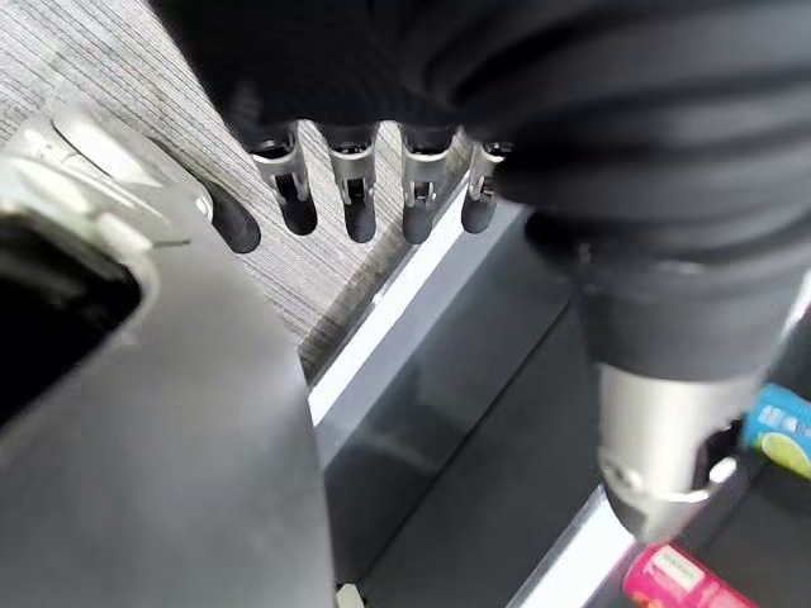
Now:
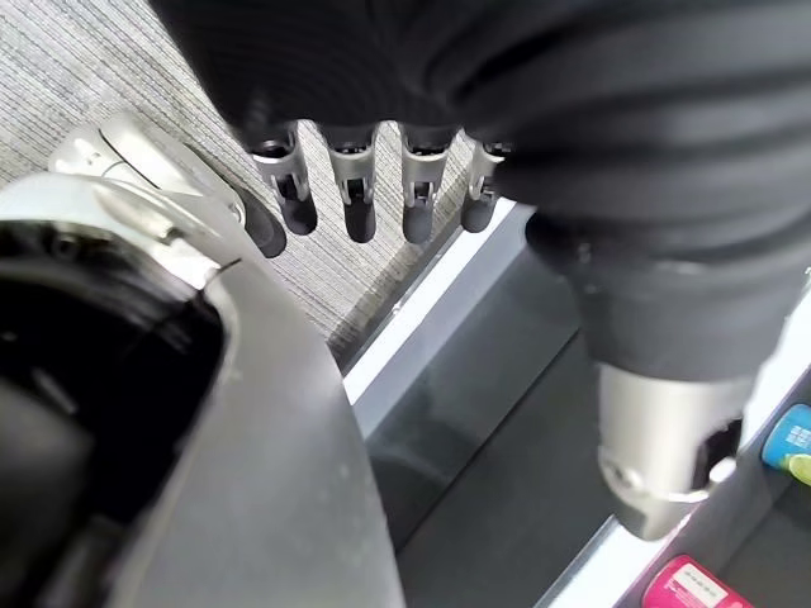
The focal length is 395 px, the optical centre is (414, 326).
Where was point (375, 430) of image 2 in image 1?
[363, 420]
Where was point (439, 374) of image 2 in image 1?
[422, 365]
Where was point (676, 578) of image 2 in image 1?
[654, 560]
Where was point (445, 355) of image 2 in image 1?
[428, 345]
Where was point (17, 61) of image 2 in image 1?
out of view
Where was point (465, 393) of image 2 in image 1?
[450, 382]
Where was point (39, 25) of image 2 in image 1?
out of view
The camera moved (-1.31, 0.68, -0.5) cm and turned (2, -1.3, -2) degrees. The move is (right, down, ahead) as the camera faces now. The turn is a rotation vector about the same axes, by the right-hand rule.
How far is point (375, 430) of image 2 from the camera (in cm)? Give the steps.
Match in image 1: (363, 420)
Lens distortion: small
Without the rotation = (363, 420) rotated by (-2, 1.3, 2) degrees = (368, 433)
Disparity in x = 368 - 375 = -7 px, too small to triangulate
Estimated depth ≈ 58.6 cm
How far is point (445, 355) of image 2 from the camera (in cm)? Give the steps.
Match in image 1: (428, 345)
Lens distortion: small
Without the rotation = (428, 345) rotated by (-2, 1.3, 2) degrees = (436, 360)
Disparity in x = 436 - 445 = -9 px, too small to triangulate
Estimated depth ≈ 58.9 cm
